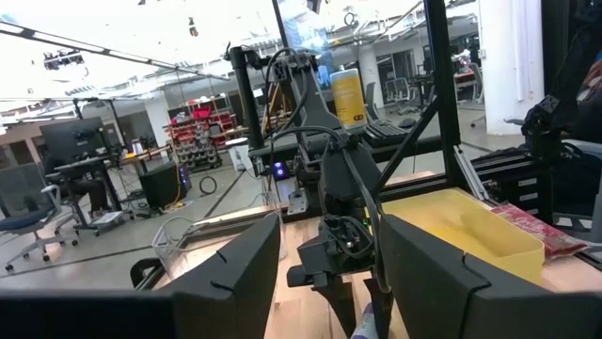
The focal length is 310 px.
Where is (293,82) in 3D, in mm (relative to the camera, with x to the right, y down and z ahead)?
(-16, -148, 503)

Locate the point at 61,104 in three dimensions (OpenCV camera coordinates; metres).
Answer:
(-3.744, -1.054, 4.662)

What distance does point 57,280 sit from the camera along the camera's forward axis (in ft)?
9.795

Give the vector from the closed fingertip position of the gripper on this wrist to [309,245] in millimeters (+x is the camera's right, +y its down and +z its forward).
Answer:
(-3, 62, 228)

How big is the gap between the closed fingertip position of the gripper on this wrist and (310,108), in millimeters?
375

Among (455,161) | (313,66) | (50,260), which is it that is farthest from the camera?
(50,260)

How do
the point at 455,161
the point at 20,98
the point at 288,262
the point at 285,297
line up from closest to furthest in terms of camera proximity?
1. the point at 285,297
2. the point at 288,262
3. the point at 455,161
4. the point at 20,98

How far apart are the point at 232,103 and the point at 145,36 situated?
152.8 centimetres

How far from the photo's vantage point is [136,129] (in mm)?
4922

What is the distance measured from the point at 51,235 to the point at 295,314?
5.002 metres

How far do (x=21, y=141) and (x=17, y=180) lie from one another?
1.082 m

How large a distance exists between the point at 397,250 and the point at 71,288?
3.567 metres

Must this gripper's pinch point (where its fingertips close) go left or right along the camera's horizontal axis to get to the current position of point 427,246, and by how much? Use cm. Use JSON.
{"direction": "right", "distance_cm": 2.2}

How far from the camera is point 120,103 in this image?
477.6 centimetres

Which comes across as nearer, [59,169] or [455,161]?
[455,161]

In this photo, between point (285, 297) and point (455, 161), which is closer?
point (285, 297)

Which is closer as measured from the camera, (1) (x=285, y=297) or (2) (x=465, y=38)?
(1) (x=285, y=297)

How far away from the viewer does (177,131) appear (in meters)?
4.935

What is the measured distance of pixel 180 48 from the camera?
4.494 m

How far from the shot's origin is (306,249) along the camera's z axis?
33.8cm

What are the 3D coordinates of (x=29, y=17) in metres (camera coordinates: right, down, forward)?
(-3.289, -1.856, 3.630)

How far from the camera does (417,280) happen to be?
0.079 metres

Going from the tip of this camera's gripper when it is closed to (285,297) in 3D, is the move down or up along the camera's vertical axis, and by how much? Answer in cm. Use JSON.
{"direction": "down", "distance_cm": 18.4}

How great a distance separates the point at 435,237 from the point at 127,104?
221.11 inches

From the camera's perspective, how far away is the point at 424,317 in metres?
0.075

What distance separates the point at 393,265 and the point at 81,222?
509.4 cm

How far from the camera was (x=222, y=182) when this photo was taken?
15.838 feet
